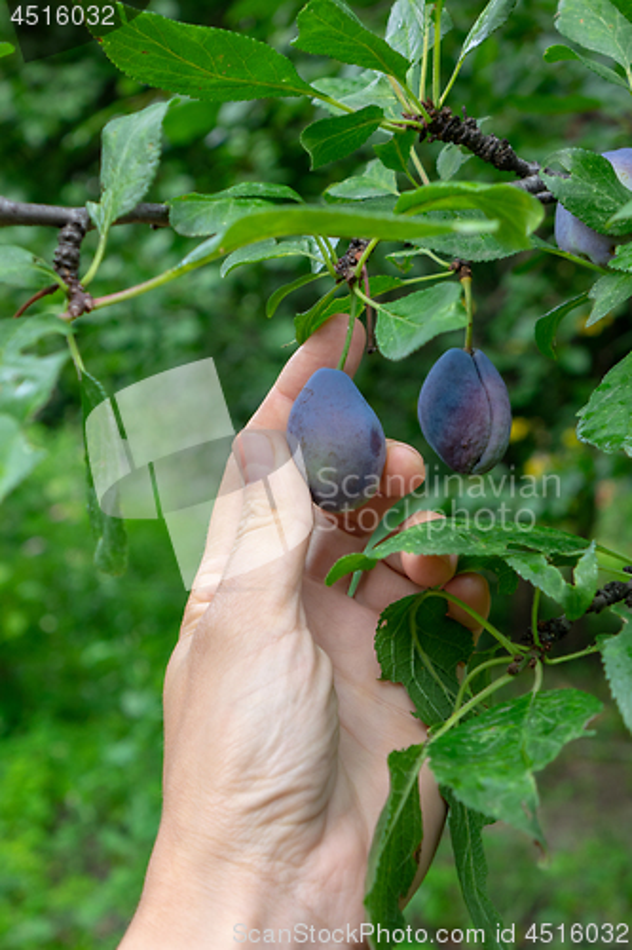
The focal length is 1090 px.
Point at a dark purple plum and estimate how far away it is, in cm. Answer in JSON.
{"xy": [336, 441], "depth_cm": 36.1}
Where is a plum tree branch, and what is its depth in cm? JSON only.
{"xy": [483, 147], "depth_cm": 35.8}
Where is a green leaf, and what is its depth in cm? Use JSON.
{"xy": [321, 225], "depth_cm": 25.7}
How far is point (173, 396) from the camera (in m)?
0.427
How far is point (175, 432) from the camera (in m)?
0.416
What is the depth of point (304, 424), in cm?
36.7
